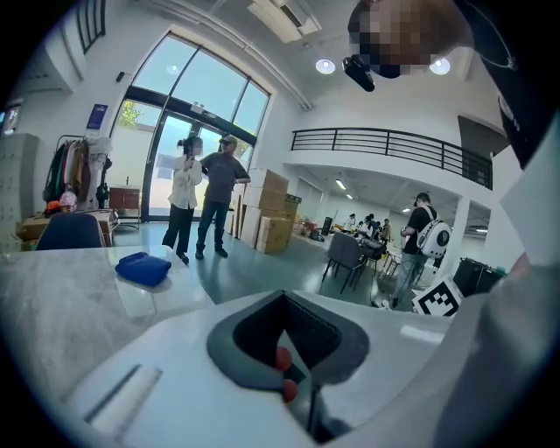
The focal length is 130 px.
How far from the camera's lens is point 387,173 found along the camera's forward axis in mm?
2405

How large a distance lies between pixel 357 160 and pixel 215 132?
3464 mm

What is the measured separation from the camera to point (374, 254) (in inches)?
82.69

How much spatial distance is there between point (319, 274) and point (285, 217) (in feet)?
4.906

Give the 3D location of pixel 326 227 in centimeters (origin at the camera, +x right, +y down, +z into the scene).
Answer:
(209.6, 5.4, 593.9)

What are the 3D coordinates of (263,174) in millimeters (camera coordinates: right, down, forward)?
(-312, -899, 2205)

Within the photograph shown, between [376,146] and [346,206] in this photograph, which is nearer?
[376,146]

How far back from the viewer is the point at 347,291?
64.56 inches

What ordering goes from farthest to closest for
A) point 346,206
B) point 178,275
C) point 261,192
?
point 346,206 > point 261,192 > point 178,275

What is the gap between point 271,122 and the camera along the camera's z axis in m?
3.259

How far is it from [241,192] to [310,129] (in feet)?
10.055

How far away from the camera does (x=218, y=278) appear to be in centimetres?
132.4

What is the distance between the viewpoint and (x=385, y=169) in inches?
95.07

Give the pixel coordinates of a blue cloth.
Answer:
[145, 267]

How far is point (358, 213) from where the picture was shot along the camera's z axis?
17.459ft

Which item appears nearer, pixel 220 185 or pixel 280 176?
pixel 220 185

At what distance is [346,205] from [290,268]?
15.837 feet

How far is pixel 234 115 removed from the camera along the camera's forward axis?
2646 mm
